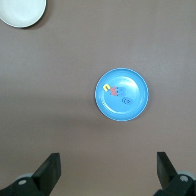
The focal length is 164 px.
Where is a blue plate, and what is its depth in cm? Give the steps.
Position in the image: (123, 111)
Opposite edges: (95, 94), (148, 94)
Size in the image = 148 - 95 = 53 px
Actual size: about 19.8 cm
Distance from the camera = focal length * actual size / size in the image = 164 * 19.8 / 53 = 61.3 cm
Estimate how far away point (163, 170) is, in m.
0.127
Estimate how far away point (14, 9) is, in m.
0.603
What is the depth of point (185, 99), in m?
0.623
